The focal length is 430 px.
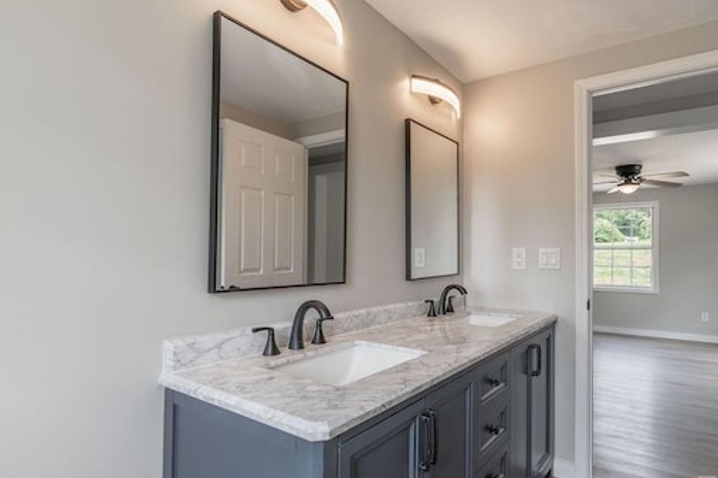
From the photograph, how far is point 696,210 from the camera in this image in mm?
5755

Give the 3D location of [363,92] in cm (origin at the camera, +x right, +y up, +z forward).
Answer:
(3, 64, 192)

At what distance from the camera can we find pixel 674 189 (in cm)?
595

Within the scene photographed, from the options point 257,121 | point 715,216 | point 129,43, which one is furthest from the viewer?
point 715,216

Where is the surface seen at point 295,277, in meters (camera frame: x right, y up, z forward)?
(-0.22, -0.14, 1.55)

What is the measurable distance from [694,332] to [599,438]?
4.37 meters

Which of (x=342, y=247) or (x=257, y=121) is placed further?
(x=342, y=247)

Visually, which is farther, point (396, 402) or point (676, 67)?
point (676, 67)

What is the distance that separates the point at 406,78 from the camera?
7.19ft

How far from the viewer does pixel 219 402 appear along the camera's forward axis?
1.03m

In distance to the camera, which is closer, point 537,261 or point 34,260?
point 34,260

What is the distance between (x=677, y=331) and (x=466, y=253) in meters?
5.18

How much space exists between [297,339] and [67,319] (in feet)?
2.06

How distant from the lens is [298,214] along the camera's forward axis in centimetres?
156

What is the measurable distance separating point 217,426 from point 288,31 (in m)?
1.32

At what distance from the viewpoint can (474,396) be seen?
139cm

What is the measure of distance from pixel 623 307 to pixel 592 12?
224 inches

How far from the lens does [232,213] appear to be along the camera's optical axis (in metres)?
1.35

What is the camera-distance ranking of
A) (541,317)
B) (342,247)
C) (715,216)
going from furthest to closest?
(715,216), (541,317), (342,247)

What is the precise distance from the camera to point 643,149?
4077 mm

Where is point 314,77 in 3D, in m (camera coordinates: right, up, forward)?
(-0.16, 0.61, 1.66)

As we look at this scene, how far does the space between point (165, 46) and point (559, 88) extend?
2.00 meters

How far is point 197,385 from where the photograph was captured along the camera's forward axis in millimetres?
1089
